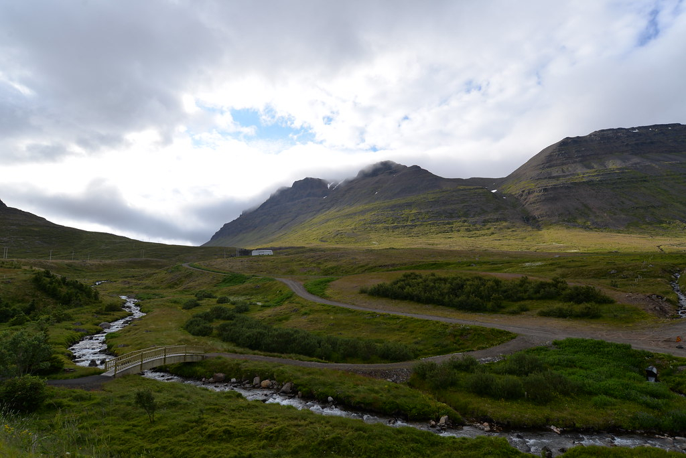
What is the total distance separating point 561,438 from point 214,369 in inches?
1136

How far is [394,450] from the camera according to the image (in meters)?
16.0

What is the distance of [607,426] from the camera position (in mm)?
19266

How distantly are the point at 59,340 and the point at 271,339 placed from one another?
2654 centimetres

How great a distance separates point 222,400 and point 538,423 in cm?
2157

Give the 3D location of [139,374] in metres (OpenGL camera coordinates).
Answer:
(-19.46, -13.95, -29.88)

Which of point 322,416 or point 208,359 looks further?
point 208,359

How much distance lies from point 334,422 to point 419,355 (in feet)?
56.6

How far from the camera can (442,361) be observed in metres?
29.4

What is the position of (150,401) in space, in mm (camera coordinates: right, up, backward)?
(-11791, -10560, -19109)

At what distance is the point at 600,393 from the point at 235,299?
219ft

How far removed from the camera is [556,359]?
28.4 m

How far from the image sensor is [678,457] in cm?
1452

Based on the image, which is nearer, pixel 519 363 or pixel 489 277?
pixel 519 363

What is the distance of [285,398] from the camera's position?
2530 cm

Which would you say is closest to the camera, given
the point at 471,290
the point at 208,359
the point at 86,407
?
the point at 86,407

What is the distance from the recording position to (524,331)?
1447 inches

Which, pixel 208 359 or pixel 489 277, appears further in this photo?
pixel 489 277

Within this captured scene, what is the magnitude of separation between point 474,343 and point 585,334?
39.8ft

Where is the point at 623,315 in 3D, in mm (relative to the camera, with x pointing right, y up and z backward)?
(34523, -10683, -38438)

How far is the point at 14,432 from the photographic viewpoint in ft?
41.9

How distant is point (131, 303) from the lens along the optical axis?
77250 mm

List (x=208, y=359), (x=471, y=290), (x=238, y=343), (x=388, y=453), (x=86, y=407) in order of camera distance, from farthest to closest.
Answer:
(x=471, y=290)
(x=238, y=343)
(x=208, y=359)
(x=86, y=407)
(x=388, y=453)
